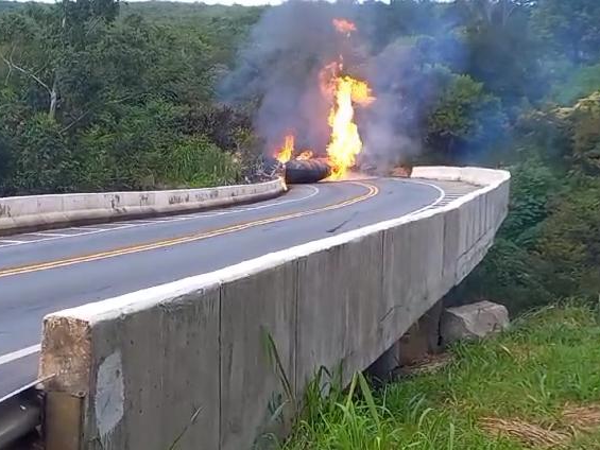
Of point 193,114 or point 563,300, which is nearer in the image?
point 563,300

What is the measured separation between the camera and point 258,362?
6.12 meters

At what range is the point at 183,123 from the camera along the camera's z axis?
177 feet

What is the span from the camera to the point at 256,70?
60543 mm

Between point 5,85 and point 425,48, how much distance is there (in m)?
32.4

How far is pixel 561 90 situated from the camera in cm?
5517

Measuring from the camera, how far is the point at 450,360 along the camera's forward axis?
1250 centimetres

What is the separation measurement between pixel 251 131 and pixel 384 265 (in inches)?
1882

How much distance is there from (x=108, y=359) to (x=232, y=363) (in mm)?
1485

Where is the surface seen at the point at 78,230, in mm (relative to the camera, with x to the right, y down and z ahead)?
(-4427, 117, 20861)

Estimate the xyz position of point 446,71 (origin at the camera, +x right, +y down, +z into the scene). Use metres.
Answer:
(9.18, -9.62, 66.63)

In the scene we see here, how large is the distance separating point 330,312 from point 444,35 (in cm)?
6669

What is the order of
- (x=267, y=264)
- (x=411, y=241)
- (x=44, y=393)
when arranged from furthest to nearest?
(x=411, y=241)
(x=267, y=264)
(x=44, y=393)

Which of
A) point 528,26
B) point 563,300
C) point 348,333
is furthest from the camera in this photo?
point 528,26

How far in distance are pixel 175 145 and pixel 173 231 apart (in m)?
28.2

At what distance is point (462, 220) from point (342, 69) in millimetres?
45492

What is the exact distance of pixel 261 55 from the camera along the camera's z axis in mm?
60745

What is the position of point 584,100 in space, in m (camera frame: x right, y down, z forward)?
(9.92, -4.36, 37.32)

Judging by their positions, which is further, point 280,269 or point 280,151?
point 280,151

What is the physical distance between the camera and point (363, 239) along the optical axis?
8.86m

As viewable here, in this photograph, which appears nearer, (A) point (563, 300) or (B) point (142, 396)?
(B) point (142, 396)

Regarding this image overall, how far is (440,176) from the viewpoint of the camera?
51032 mm

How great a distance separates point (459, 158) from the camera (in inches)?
2588
